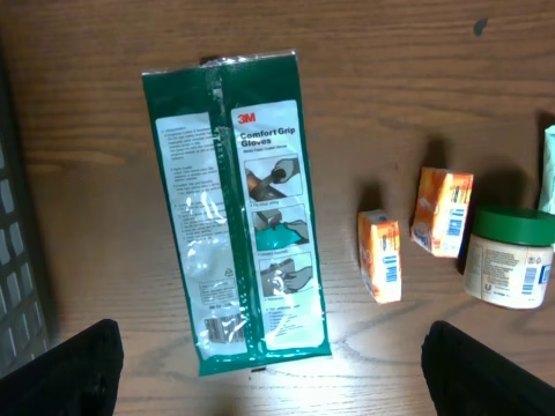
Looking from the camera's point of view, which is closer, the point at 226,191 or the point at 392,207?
the point at 226,191

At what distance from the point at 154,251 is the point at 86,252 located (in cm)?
6.7

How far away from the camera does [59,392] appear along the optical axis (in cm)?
7.1

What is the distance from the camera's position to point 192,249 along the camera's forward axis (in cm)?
35.9

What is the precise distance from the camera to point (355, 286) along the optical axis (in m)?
0.389

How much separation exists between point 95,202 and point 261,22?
0.227m

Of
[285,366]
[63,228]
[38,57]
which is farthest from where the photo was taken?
[285,366]

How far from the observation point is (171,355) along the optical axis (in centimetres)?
39.2

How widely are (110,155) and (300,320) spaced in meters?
0.244

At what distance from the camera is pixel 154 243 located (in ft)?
1.201

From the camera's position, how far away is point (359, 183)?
36.7 cm

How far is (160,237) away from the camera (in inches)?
14.38

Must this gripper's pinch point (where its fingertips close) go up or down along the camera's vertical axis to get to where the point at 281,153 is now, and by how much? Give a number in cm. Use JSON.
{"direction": "up", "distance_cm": 8.4}

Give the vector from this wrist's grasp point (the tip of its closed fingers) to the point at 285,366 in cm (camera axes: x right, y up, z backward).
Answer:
(1.1, -13.7, -30.8)

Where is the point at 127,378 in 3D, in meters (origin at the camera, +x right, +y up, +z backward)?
(-0.160, -0.182, -0.395)

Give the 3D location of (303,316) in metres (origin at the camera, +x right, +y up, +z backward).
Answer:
(0.026, -0.109, -0.378)

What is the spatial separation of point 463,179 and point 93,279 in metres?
0.357

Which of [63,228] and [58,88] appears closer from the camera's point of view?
[58,88]

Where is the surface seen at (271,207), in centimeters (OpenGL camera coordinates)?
(-0.6, 0.1, -35.2)

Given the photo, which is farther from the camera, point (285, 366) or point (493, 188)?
point (285, 366)

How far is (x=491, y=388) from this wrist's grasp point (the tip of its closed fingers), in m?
0.050

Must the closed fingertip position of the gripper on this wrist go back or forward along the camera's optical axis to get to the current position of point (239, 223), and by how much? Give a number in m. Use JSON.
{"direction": "forward", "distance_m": 0.259}

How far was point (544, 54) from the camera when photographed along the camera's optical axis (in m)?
0.353

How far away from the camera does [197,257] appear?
1.183 ft

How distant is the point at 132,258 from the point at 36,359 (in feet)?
1.029

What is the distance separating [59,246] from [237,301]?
0.182 meters

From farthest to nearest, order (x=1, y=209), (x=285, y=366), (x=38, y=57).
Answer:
(x=285, y=366) > (x=38, y=57) > (x=1, y=209)
